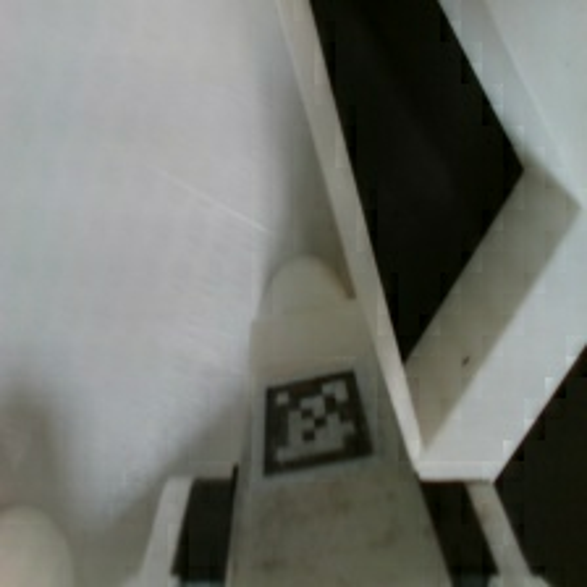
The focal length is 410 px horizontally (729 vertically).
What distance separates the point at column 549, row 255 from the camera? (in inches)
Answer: Around 4.4 in.
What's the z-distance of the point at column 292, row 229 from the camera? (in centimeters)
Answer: Around 11.9 cm.
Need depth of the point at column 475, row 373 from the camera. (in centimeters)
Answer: Around 12.0 cm.
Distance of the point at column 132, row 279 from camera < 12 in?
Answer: Yes.
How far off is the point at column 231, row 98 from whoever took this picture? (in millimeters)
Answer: Around 111 mm.
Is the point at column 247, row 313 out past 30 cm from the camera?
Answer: No.
